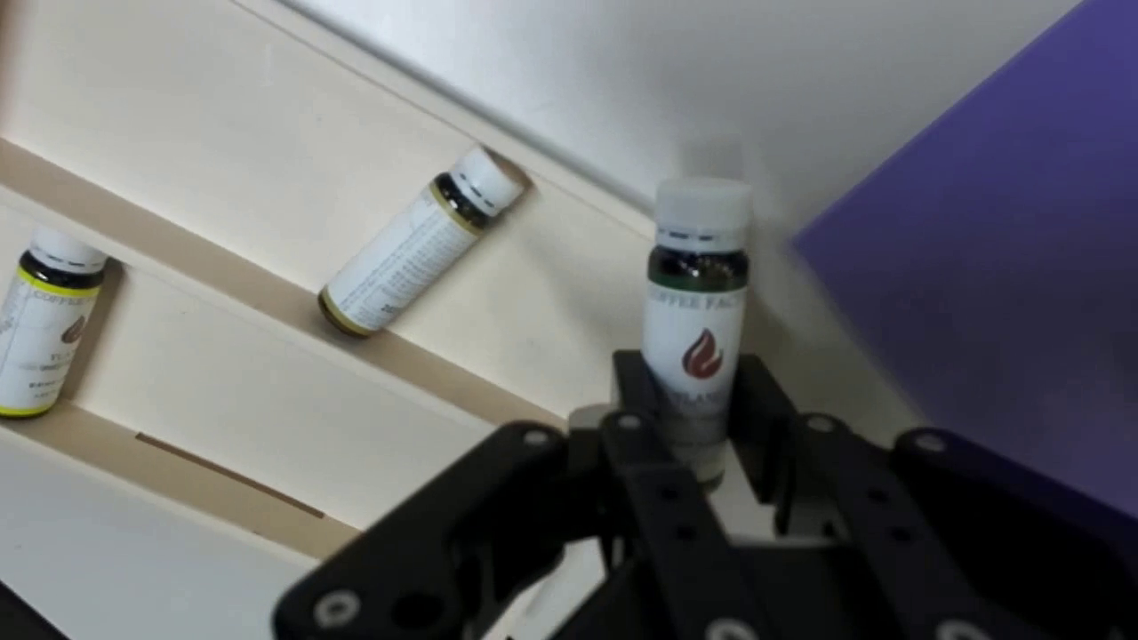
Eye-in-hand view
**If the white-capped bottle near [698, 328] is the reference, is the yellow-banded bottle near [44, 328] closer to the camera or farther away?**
farther

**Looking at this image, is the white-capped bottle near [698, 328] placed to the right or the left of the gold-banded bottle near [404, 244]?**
right

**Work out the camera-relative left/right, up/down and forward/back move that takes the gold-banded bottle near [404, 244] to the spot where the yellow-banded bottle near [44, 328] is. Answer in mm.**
left 128 / down 27 / forward 15

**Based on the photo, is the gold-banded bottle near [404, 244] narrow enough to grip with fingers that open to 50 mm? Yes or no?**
Yes.

